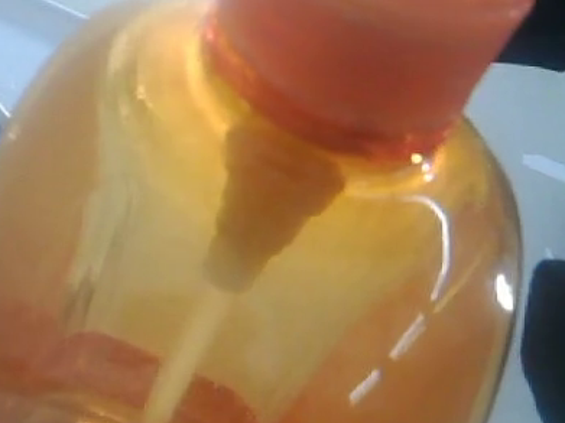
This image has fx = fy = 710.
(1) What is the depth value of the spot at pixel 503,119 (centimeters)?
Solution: 52.6cm.
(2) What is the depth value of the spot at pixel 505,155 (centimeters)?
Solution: 49.4cm.
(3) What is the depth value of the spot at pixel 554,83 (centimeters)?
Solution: 59.1cm.
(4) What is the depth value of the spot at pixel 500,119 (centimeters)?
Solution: 52.5cm.
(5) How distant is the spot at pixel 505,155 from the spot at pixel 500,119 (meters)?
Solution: 0.043m.
